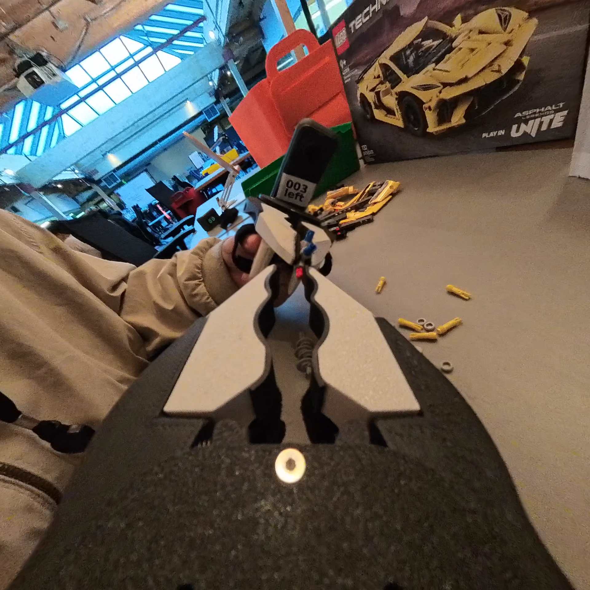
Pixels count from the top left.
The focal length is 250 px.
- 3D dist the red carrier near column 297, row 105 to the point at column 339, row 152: 10 inches
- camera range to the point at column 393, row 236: 13 inches
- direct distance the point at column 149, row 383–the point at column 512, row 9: 19 inches
